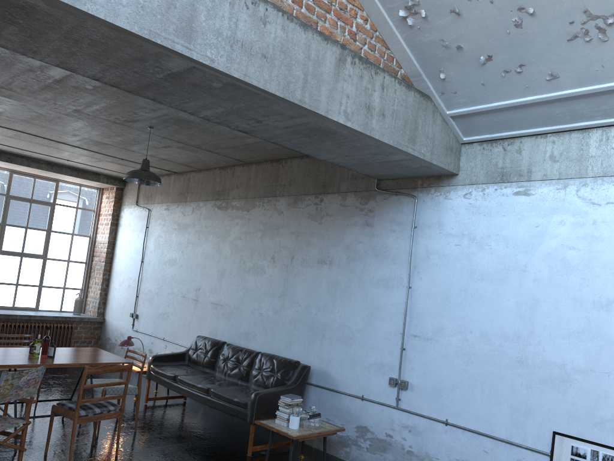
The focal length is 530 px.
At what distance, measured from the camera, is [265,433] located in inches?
280

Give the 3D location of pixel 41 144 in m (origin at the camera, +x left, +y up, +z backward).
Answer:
(4.57, 1.47, -9.14)

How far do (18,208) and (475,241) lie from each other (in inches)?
377

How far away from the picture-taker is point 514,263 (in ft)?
17.3

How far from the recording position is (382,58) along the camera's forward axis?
5.08m

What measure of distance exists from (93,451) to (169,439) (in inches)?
37.5

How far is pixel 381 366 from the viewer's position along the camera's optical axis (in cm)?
622

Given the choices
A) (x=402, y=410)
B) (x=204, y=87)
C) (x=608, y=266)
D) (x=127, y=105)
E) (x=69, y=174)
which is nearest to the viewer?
(x=204, y=87)

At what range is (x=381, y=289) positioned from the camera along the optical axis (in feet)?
20.9

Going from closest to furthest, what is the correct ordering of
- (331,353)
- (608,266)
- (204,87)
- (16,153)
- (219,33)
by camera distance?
1. (219,33)
2. (204,87)
3. (608,266)
4. (331,353)
5. (16,153)

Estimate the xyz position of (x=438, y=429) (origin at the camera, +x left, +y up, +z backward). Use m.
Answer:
(-1.38, -2.09, -5.59)

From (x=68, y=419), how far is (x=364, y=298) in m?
4.06

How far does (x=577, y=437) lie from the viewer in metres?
4.64

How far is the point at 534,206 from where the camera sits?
522 centimetres

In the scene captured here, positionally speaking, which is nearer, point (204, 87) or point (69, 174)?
point (204, 87)

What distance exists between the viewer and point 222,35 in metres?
3.66

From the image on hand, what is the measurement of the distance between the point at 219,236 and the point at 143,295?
2.61m

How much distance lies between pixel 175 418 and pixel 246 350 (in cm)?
133

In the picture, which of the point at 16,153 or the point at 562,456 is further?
the point at 16,153

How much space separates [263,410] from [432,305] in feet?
7.64

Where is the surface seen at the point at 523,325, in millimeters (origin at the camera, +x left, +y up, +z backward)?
(-2086, -915, -5118)

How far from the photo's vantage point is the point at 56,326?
35.1ft

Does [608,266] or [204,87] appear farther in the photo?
[608,266]
